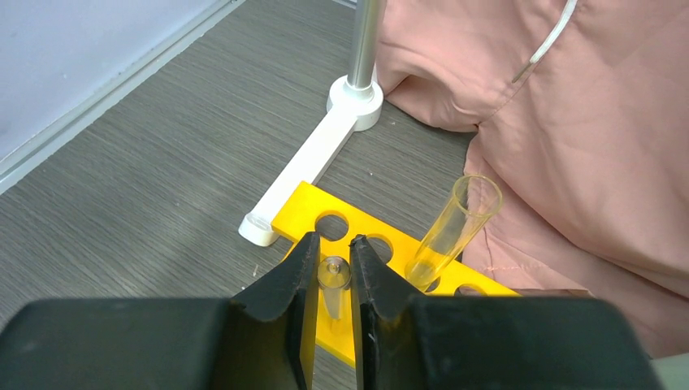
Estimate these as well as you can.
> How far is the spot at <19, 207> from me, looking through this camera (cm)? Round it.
roughly 32 cm
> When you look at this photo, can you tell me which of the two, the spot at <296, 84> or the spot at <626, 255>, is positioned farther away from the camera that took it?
the spot at <296, 84>
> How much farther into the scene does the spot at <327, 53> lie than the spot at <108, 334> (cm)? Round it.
roughly 40 cm
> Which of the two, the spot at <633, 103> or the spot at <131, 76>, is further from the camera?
the spot at <131, 76>
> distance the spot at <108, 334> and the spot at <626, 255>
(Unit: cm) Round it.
roughly 31 cm
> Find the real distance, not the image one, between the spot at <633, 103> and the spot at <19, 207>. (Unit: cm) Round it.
roughly 49 cm
